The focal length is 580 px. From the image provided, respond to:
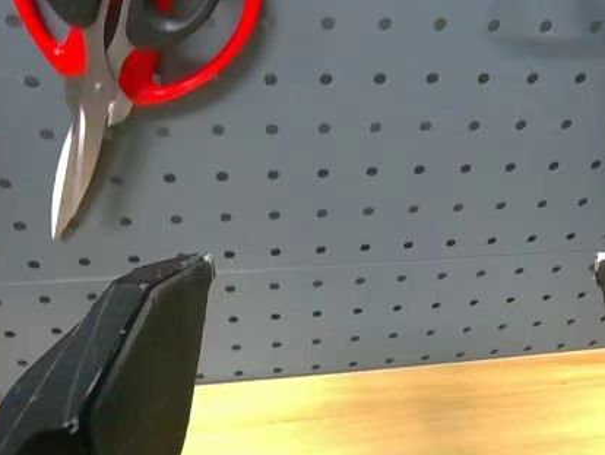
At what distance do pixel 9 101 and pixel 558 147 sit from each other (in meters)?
0.254

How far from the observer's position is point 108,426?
6.9 centimetres

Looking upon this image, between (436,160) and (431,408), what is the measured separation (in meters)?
0.162

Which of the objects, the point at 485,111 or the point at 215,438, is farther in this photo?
the point at 215,438

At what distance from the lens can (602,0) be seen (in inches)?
9.30

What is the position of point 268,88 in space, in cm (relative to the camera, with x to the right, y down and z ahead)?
(-1.4, -6.0, 25.3)

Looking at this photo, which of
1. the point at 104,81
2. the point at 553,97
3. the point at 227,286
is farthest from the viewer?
the point at 227,286

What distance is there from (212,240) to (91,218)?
0.059 m

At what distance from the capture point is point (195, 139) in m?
0.267

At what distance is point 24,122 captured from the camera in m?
0.257

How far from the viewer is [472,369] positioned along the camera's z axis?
37.3 centimetres

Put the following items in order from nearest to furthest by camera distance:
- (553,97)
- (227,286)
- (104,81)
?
1. (104,81)
2. (553,97)
3. (227,286)

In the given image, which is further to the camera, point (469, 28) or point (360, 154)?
point (360, 154)

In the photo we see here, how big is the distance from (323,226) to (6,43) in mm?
161

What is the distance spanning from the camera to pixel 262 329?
0.349 meters

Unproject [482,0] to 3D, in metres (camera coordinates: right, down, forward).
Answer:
(0.076, -0.095, 0.234)

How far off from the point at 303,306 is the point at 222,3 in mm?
177

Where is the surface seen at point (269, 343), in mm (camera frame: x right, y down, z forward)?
(-19, 71, 357)

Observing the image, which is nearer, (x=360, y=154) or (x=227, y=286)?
(x=360, y=154)

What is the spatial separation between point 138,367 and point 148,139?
0.204 meters

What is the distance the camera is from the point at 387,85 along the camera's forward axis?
0.256m

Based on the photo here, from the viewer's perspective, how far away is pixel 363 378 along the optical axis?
0.371 m

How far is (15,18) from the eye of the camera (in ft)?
0.756
